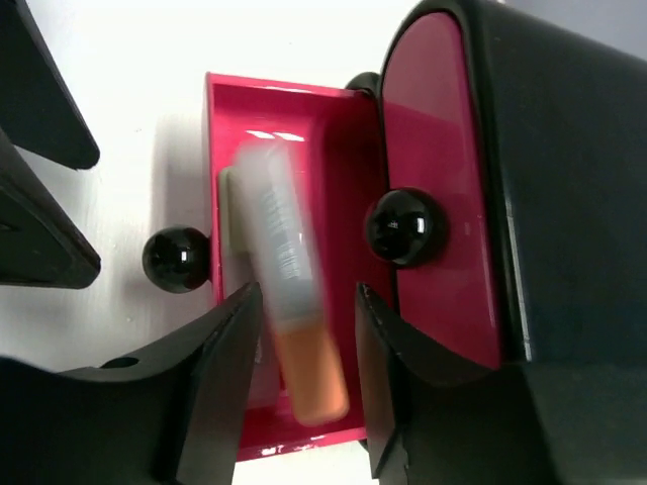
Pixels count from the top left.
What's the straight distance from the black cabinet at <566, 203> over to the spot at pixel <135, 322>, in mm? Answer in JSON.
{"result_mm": 231}
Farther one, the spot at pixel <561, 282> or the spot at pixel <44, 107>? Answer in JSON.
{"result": "spot at pixel <44, 107>"}
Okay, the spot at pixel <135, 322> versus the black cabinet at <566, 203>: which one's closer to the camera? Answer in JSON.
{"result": "black cabinet at <566, 203>"}
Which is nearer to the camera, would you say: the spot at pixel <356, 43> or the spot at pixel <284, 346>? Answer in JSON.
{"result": "spot at pixel <284, 346>"}
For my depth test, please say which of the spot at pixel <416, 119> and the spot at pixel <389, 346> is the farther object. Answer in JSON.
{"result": "spot at pixel <416, 119>"}
